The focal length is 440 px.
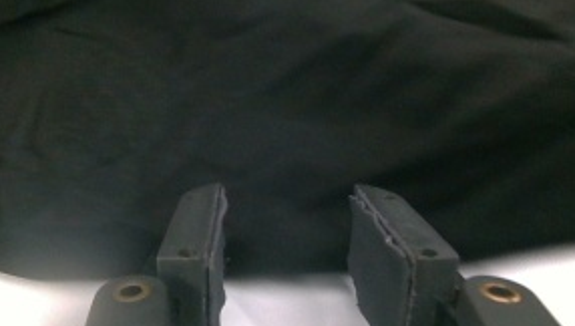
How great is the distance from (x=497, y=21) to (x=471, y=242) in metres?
0.103

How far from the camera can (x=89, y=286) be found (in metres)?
0.112

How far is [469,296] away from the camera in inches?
2.62

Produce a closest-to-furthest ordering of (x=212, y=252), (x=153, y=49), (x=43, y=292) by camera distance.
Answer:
(x=212, y=252) → (x=43, y=292) → (x=153, y=49)

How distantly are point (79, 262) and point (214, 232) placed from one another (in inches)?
2.34

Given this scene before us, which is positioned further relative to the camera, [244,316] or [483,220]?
[483,220]

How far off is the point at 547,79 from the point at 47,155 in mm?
183

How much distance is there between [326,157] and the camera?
0.147 meters

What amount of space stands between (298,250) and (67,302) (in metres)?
0.064

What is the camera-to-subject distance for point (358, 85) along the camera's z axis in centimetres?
17.1

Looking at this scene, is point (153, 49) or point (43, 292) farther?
point (153, 49)

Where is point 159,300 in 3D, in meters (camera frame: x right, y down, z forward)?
(-0.019, 0.021, 0.064)

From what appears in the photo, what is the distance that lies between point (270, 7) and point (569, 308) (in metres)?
0.147

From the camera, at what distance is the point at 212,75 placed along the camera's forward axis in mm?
170

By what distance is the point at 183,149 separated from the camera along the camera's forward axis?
0.483ft

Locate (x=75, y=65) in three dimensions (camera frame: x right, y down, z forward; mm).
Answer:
(-84, -39, 168)

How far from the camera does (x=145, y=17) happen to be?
18.1 cm

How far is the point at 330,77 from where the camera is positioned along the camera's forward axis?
17.2 cm

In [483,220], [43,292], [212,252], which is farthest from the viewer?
[483,220]

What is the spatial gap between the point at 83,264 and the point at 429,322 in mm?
91

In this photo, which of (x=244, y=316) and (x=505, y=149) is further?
(x=505, y=149)

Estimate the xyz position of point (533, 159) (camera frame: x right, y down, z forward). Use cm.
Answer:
(8.1, -0.1, 15.2)

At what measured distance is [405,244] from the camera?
7.5cm
